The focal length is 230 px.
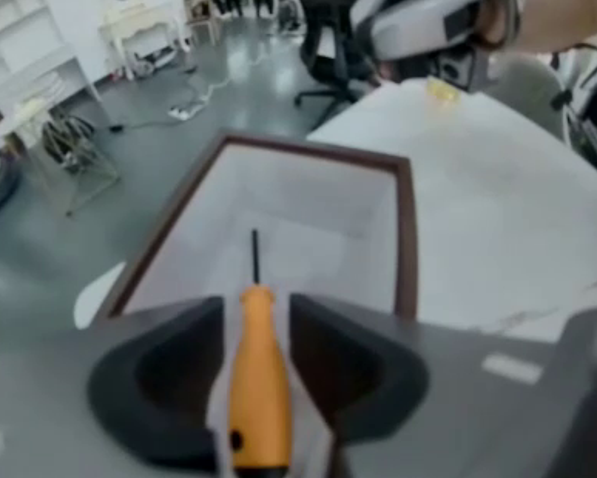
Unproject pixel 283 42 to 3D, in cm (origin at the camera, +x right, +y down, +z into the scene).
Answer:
(-10.2, -254.8, 235.7)

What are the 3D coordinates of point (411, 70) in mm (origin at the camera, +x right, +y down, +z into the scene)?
(116, -153, 180)

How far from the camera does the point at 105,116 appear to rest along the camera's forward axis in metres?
1.52

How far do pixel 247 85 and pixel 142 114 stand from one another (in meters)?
1.00

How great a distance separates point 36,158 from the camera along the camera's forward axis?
1229mm

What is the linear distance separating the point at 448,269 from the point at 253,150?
7.74 inches

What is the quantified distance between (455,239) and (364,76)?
1241 millimetres

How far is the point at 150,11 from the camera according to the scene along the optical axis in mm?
1583

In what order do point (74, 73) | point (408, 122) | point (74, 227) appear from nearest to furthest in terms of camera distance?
point (408, 122) < point (74, 227) < point (74, 73)

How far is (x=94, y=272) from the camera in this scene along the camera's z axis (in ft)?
2.98

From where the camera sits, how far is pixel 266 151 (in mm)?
145

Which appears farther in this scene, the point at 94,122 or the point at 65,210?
the point at 94,122

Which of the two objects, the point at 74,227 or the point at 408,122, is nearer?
the point at 408,122

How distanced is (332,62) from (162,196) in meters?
1.20

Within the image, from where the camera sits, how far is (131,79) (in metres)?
1.90

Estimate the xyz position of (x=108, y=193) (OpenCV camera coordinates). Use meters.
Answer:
(-1.164, -0.230, 1.125)

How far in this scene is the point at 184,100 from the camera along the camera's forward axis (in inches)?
64.14

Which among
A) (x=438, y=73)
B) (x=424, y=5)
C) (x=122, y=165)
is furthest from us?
(x=122, y=165)

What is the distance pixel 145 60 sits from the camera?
1818 mm

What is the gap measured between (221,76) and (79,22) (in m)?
2.01

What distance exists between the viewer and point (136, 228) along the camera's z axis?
3.409 ft

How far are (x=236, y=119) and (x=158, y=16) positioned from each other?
228.9cm

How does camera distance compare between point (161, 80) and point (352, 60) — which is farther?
point (161, 80)
